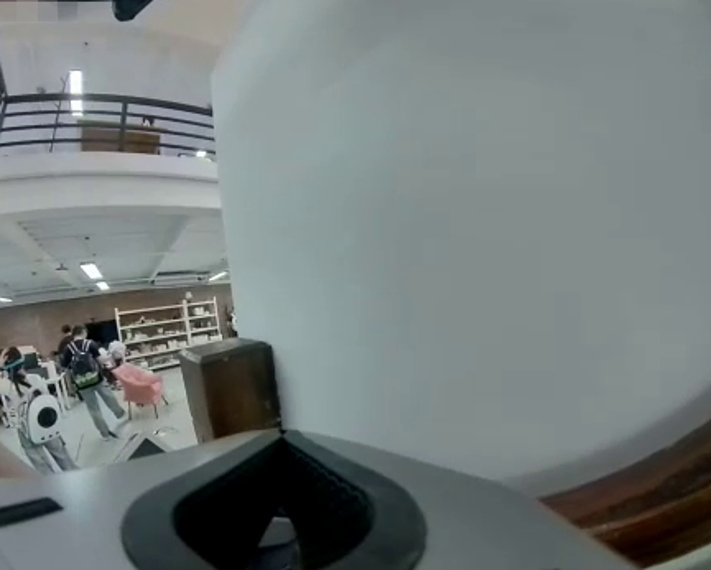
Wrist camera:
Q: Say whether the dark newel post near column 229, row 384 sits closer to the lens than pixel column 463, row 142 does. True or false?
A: False.
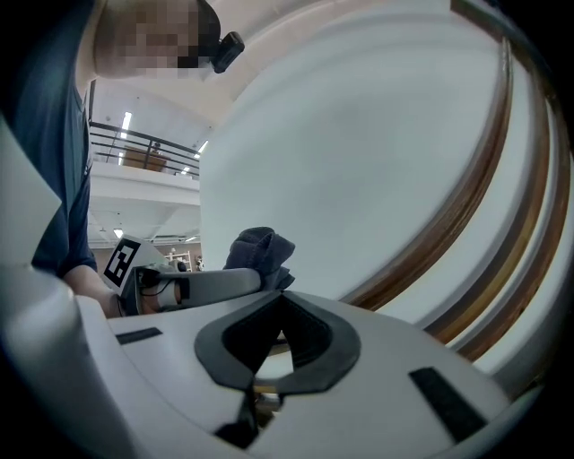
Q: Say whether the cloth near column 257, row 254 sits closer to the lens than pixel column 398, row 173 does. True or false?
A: True.
